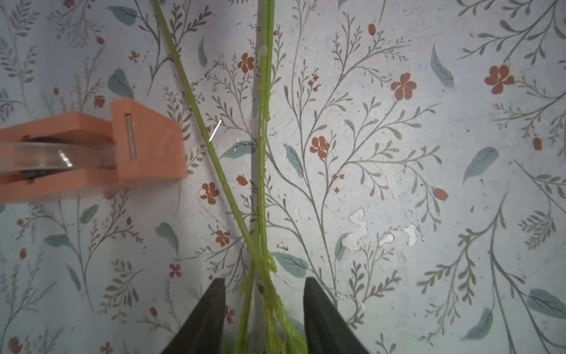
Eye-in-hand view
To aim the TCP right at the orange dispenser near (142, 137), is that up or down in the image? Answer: up
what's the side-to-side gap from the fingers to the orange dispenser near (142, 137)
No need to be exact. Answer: left 3 in
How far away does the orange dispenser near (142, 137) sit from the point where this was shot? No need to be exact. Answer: 5 in
